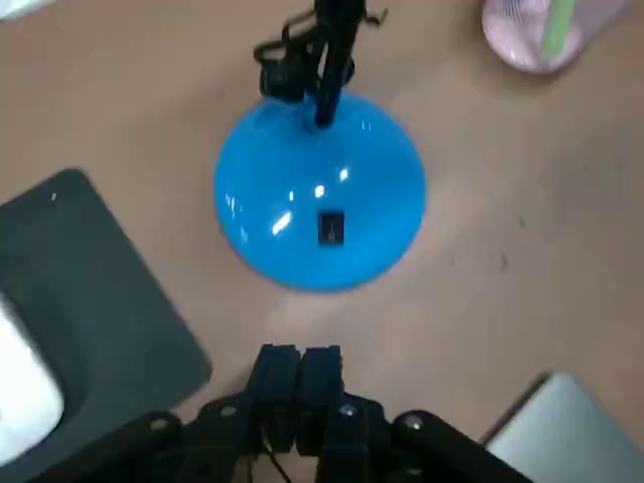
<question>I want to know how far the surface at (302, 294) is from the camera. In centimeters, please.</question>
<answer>It's roughly 24.4 cm from the lens.</answer>
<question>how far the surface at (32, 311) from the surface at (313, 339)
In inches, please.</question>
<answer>It's about 6.5 in.</answer>
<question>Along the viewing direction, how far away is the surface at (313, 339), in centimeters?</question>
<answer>Approximately 23.9 cm.</answer>
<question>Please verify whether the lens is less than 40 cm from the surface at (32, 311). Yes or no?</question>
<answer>Yes</answer>
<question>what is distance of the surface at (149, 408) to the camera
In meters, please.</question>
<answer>0.221 m, roughly.</answer>
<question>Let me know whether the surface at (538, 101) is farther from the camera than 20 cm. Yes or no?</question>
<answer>Yes</answer>
